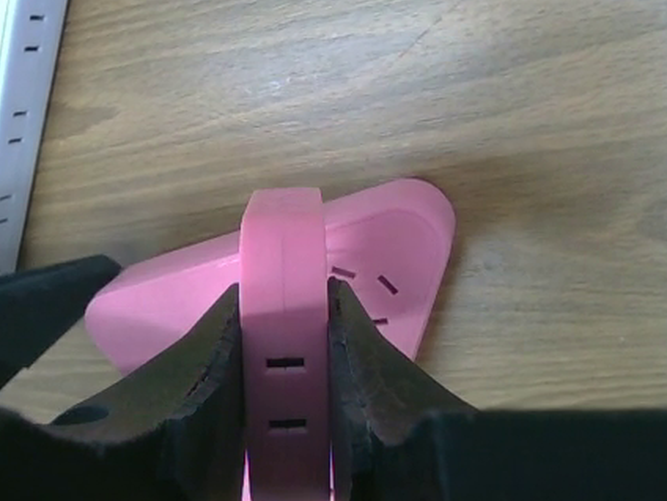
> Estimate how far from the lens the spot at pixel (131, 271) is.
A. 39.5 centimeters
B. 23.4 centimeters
B.
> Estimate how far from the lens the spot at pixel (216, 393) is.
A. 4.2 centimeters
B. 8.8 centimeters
B.
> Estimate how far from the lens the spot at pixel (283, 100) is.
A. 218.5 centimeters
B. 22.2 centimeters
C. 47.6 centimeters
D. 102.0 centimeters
B.
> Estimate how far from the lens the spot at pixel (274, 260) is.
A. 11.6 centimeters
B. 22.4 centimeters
A.
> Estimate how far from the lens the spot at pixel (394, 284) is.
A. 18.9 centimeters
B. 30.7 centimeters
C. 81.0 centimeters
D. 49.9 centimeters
A.
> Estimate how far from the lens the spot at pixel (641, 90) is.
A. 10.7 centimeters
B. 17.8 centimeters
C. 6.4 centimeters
B.
